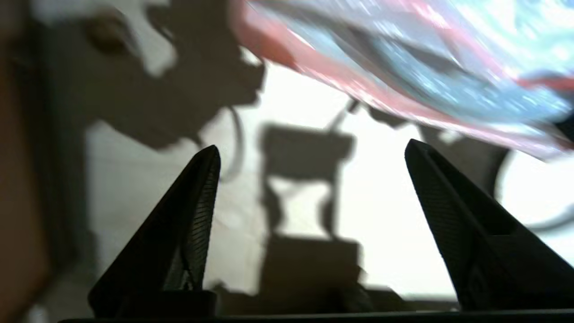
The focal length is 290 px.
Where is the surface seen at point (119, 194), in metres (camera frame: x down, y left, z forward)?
(0.053, 0.281, 0.488)

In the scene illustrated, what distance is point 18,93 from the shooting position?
0.362 m

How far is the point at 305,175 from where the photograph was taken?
20.17 inches

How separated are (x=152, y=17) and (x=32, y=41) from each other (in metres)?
0.150

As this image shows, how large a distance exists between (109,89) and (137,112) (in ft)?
0.159

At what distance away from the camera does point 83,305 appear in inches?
21.86

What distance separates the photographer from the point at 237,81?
1.438 feet

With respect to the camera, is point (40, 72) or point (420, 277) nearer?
point (40, 72)

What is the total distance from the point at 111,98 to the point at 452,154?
1.865 ft

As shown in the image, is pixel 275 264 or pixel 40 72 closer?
pixel 40 72

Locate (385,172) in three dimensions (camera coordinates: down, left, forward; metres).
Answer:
(0.017, -0.177, 0.527)

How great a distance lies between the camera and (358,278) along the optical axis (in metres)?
0.609

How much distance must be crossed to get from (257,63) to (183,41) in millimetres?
107

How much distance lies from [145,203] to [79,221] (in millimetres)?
111

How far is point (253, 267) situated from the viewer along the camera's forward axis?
1.876 ft

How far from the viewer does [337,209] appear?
1.786 ft

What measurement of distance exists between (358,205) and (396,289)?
0.780ft

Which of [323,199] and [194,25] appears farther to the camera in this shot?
[323,199]

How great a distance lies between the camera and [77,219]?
486mm

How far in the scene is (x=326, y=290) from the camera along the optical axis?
0.611 metres

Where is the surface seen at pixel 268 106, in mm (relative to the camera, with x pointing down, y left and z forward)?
(-90, 30, 461)
